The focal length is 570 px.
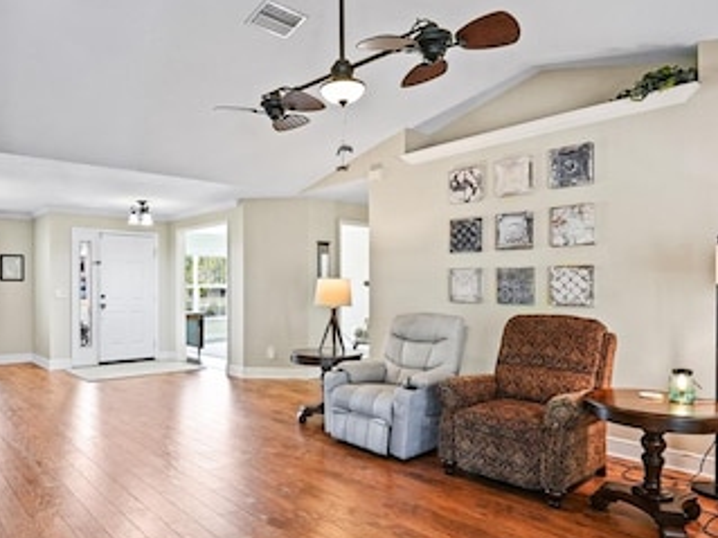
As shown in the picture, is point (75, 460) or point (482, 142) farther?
point (482, 142)

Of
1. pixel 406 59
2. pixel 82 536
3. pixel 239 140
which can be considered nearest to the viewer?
pixel 82 536

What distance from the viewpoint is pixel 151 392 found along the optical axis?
241 inches

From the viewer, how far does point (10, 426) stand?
14.7ft

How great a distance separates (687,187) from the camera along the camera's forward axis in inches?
157

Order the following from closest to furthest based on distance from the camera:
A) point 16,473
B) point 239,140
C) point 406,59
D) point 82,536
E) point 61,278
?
point 82,536 < point 16,473 < point 406,59 < point 239,140 < point 61,278

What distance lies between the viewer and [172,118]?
15.3 ft

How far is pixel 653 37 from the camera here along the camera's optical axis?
3943 millimetres

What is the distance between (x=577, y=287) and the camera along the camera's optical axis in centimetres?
440

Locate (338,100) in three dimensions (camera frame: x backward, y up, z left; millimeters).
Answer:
(-2818, 816, 122)

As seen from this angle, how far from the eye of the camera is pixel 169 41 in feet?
11.8

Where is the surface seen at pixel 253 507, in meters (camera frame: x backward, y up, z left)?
(-3.01, -1.31, 0.59)

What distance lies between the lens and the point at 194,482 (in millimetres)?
3347

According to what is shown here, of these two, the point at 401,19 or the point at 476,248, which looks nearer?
the point at 401,19

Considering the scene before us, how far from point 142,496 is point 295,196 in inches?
193

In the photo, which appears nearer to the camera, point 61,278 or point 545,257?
point 545,257

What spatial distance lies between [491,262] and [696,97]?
1722mm

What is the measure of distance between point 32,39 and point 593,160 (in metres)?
3.85

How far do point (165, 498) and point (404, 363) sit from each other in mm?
2138

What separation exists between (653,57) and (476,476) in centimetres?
308

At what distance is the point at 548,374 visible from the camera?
3.81 m

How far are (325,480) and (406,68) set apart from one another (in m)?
3.06

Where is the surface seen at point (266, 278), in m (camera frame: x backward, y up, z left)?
(-7.46, -0.13, 1.27)
